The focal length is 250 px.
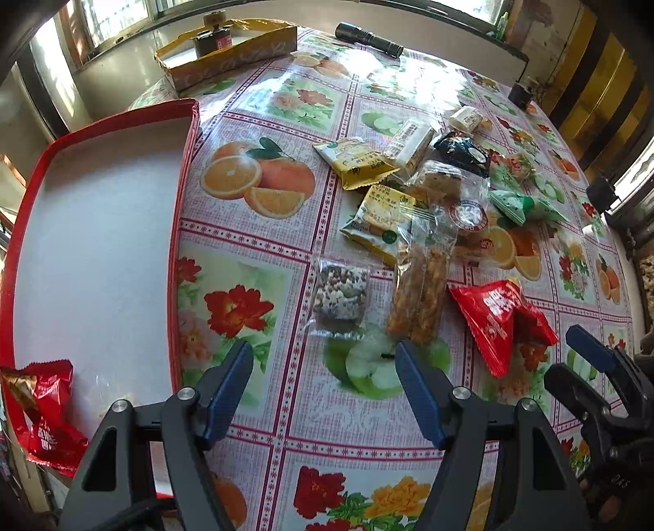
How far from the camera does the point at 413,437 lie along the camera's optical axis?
12.2cm

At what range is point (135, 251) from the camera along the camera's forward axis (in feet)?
0.406

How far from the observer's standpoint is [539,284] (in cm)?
16.8

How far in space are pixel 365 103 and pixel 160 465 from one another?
0.369m

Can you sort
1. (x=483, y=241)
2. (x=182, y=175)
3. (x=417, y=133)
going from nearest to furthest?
(x=182, y=175)
(x=483, y=241)
(x=417, y=133)

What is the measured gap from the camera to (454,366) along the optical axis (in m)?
0.141

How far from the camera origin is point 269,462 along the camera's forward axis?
0.113 metres

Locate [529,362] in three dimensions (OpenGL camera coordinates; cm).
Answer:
(16.3, -6.7, -14.2)

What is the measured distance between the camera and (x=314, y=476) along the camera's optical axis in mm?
112

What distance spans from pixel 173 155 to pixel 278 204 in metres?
0.091

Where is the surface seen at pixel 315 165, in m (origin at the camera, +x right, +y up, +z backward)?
(-0.008, 0.089, -0.187)

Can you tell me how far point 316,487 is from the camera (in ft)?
0.356

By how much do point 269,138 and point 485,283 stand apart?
0.682ft

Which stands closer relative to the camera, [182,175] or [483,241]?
[182,175]

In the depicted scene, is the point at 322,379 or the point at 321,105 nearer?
the point at 322,379

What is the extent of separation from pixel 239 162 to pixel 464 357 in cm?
21.2

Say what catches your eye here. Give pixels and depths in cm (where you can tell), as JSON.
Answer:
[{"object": "yellow cardboard box", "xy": [229, 55]}, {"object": "seed bar", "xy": [341, 296], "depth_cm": 13.9}, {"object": "yellow packets", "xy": [359, 168], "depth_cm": 17.4}, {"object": "red tray", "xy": [102, 238]}, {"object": "long fried-stick packet", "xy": [420, 294], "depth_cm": 14.0}]

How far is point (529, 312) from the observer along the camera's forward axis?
12.0 centimetres
